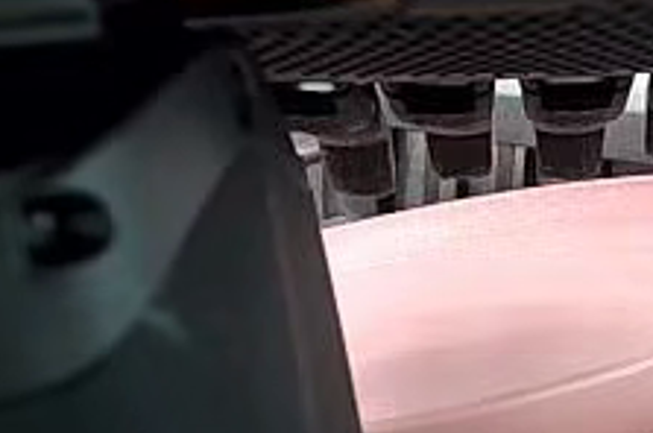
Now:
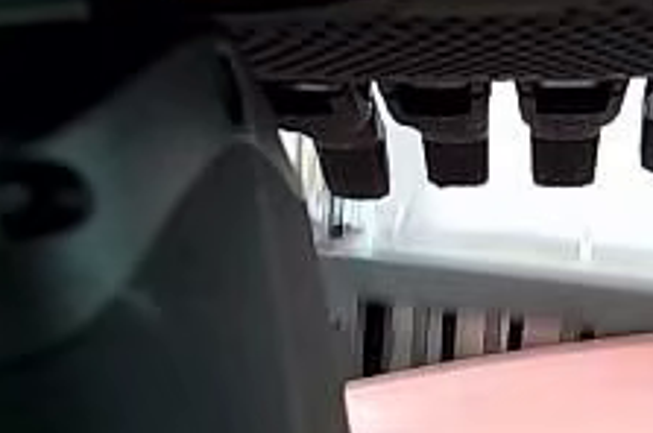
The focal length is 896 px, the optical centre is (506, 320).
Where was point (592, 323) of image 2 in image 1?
[611, 147]
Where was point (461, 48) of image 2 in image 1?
on the gripper
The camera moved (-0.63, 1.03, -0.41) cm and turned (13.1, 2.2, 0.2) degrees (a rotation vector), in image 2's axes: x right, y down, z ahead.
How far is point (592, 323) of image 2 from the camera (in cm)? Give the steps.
Same point in image 1: (611, 147)
Lens distortion: small
Without the rotation = (611, 147) rotated by (-13.1, -2.2, -0.2) degrees = (574, 354)
Shift in y = 354 − 323 = 31 px
Pixels from centre = 354 − 320 = 34 px
Depth = (focal length × move down − pixels from centre × move ahead) / shift = (896 × 1.03 − 34 × (-0.41)) / 31 = (922.88 − (-13.94)) / 31 = 936.82 / 31 = 30.2 cm
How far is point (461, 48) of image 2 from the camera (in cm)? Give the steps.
Same point in image 1: it moves with the camera, so can't triangulate
Depth ≈ 7.5 cm
